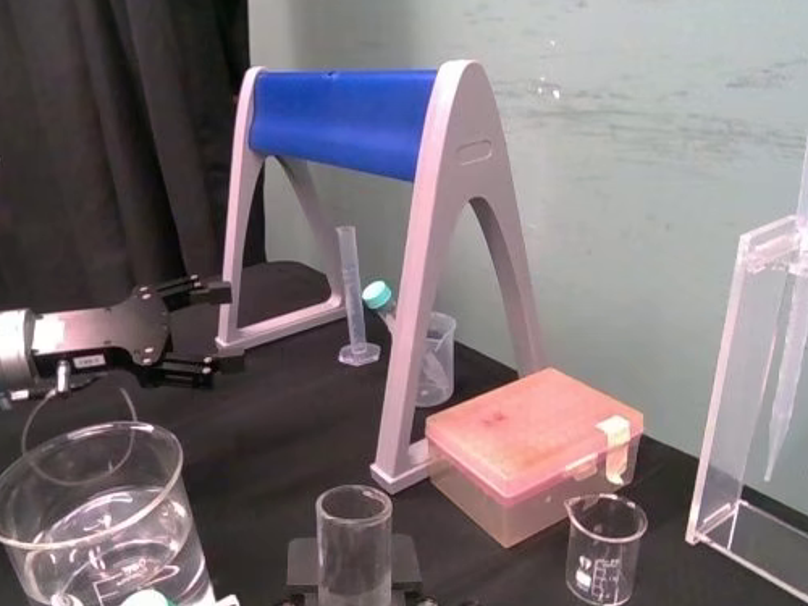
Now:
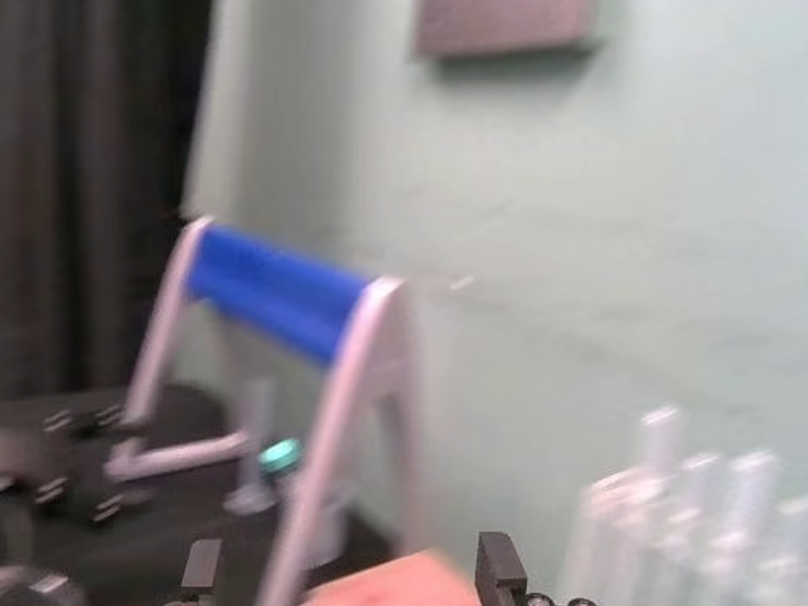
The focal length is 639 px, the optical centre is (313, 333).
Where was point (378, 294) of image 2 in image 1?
[453, 75]
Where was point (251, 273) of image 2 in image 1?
[313, 106]
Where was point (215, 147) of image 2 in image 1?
[268, 20]
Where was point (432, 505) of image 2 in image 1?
[553, 346]
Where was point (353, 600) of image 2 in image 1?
[472, 423]
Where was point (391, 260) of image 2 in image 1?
hidden
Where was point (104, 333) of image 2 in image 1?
[190, 228]
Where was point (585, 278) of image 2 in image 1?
[708, 47]
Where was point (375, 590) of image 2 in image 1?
[496, 411]
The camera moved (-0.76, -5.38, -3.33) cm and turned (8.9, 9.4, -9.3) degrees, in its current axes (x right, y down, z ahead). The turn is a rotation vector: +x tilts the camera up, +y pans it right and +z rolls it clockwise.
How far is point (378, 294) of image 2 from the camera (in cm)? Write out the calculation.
Same point in image 1: (453, 75)
Lens distortion: small
Without the rotation = (453, 75) rotated by (-8.9, -9.4, 9.3) degrees = (372, 205)
Disparity in y = 205 - 294 = -89 px
Pixels from centre = 205 - 333 = -128 px
Depth = (focal length * move down - pixels from centre * move ahead) / disparity = (639 * (-5.38) - (-128) * (-3.33)) / (-89) = (-3437.82 - 426.24) / (-89) = -3864.06 / (-89) = 43.4 cm
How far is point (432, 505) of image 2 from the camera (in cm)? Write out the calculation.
Same point in image 1: (553, 346)
Lens distortion: small
Without the rotation = (553, 346) rotated by (-8.9, -9.4, 9.3) degrees = (430, 473)
Disparity in y = 473 - 505 = -32 px
Pixels from centre = 473 - 333 = 140 px
Depth = (focal length * move down - pixels from centre * move ahead) / disparity = (639 * (-5.38) - 140 * (-3.33)) / (-32) = (-3437.82 - (-466.2)) / (-32) = -2971.62 / (-32) = 92.9 cm
